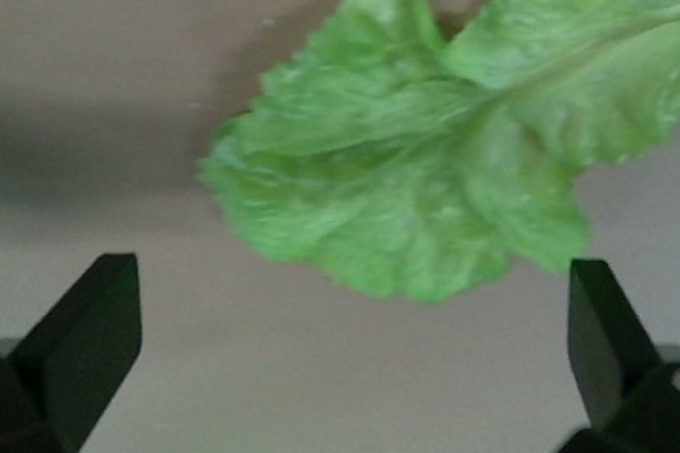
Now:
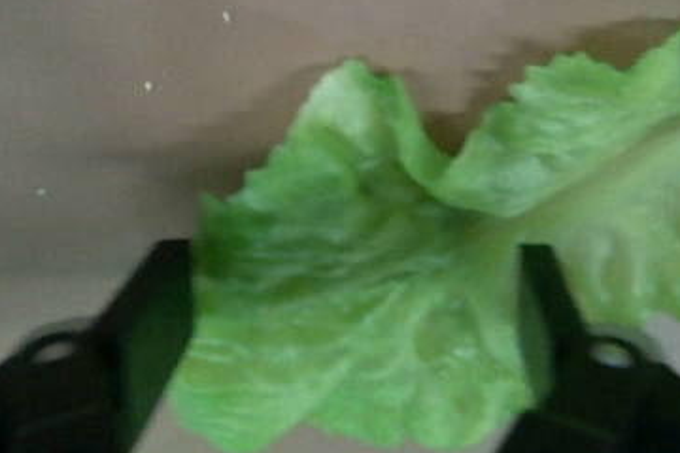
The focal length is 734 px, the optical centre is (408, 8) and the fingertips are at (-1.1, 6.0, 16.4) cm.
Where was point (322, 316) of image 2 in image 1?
[347, 161]
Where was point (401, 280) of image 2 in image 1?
[410, 139]
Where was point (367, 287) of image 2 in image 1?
[384, 141]
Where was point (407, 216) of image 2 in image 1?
[418, 86]
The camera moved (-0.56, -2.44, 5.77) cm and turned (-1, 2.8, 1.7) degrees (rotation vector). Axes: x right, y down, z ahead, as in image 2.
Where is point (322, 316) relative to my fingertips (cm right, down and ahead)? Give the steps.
Same point in image 1: (347, 161)
Lens distortion: small
With the camera's turn undone = (347, 161) rotated by (1, -2.8, -1.7) degrees = (315, 151)
Disparity in y = 151 - 316 = -165 px
Pixels from centre = 151 - 8 = 143 px
Depth = (focal length * move down - pixels from centre * move ahead) / disparity = (734 * (-2.44) - 143 * 5.77) / (-165) = (-1790.96 - 825.11) / (-165) = -2616.07 / (-165) = 15.9 cm
Right of the camera = (x - centre x) * depth / focal length = (322 - 408) * 15.9 / 734 = -1.9 cm
Down from the camera = (y - centre y) * depth / focal length = (316 - 8) * 15.9 / 734 = 6.7 cm
Offset = (right, down, depth) - fingertips = (-1.9, 6.7, 15.9) - (-1.1, 6.0, 16.4) = (-0.8, 0.7, -0.5) cm
Is that point where the fingertips would close? yes
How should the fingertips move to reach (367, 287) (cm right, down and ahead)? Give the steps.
Same point in image 1: (384, 141)
Lens distortion: small
With the camera's turn undone = (384, 141) rotated by (1, -2.8, -1.7) degrees = (352, 129)
Disparity in y = 129 - 287 = -158 px
Pixels from centre = 129 - 8 = 121 px
Depth = (focal length * move down - pixels from centre * move ahead) / disparity = (734 * (-2.44) - 121 * 5.77) / (-158) = (-1790.96 - 698.17) / (-158) = -2489.13 / (-158) = 15.8 cm
Right of the camera = (x - centre x) * depth / focal length = (367 - 408) * 15.8 / 734 = -0.9 cm
Down from the camera = (y - centre y) * depth / focal length = (287 - 8) * 15.8 / 734 = 6.0 cm
Offset = (right, down, depth) - fingertips = (-0.9, 6.0, 15.8) - (-1.1, 6.0, 16.4) = (0.2, 0.0, -0.6) cm
Is that point where the fingertips would close? yes
